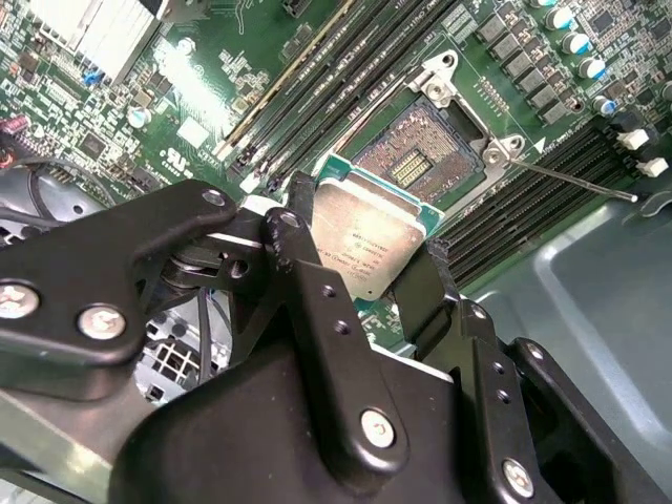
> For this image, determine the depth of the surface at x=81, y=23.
0.185 m.
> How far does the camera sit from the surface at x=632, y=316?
0.182 m.
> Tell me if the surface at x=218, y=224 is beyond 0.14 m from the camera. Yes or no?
No.
